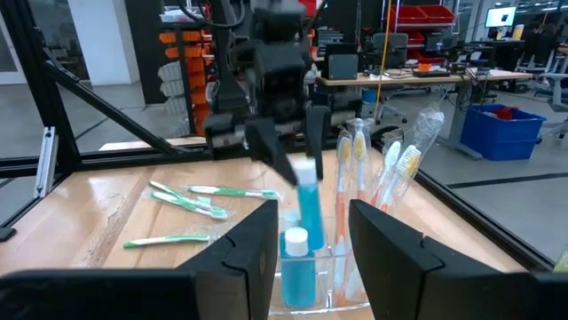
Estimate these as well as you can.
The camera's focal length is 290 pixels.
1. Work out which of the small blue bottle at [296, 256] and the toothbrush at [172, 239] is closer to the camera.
The small blue bottle.
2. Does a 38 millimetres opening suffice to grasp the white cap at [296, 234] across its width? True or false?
True.
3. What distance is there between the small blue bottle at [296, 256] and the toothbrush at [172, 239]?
Around 226 millimetres.
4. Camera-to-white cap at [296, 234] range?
Around 279 millimetres.
